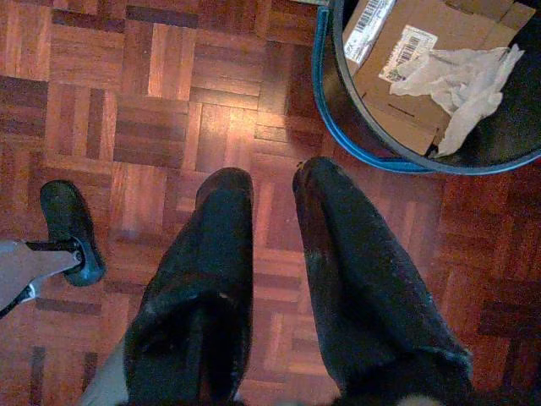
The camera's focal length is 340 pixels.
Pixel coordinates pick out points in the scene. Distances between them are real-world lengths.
Input: Distance between pixel <2, 101> and pixel <162, 271> please
Tell me briefly.
Output: It's about 74cm.
Input: Point to the crumpled white paper.
Output: <461, 76>
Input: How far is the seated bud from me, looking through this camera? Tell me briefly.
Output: I don't see a seated bud.
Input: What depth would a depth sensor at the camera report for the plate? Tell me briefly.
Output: I don't see any plate in this image.
